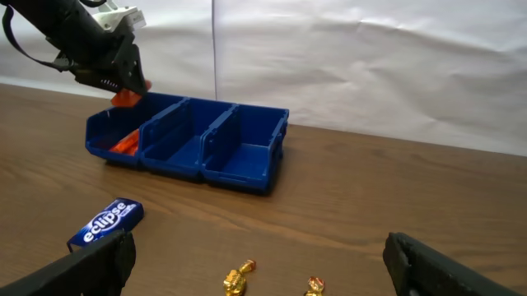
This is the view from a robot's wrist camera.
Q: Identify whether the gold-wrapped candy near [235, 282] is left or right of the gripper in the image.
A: left
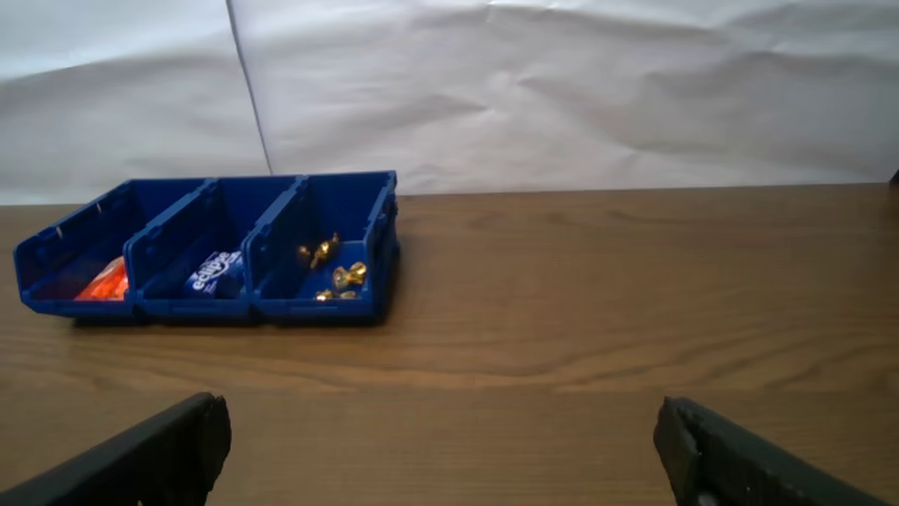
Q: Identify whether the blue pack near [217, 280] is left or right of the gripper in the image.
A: left
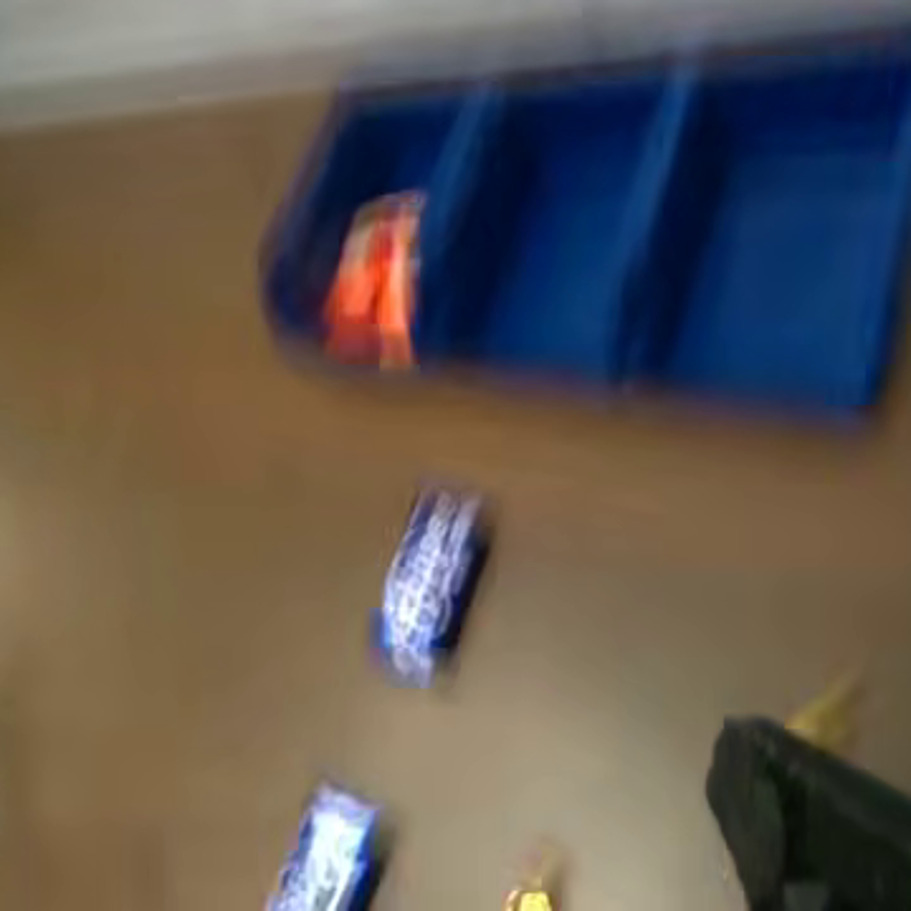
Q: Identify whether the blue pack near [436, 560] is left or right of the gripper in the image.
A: right
